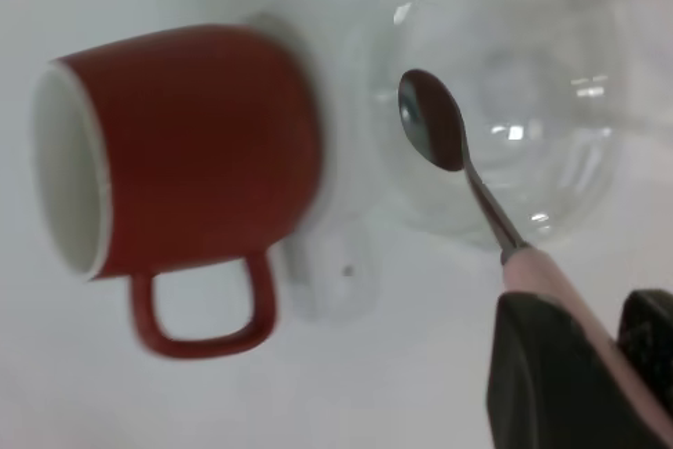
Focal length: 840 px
Set the gripper width for the red cup @ (194, 152): how wide is it? In inches, please. No need to be exact. Return JSON.
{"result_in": 4}
what's the real distance the red cup @ (194, 152) to the lid @ (510, 119)
In inches, please. No need to be exact. Return JSON.
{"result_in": 4}
At what distance from the camera does the red cup @ (194, 152) appear? In inches, please. No need to be exact. Return JSON.
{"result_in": 11}
Estimate how far from the lens the lid @ (510, 119) is. In inches, please. No need to be exact. Return JSON.
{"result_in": 10}
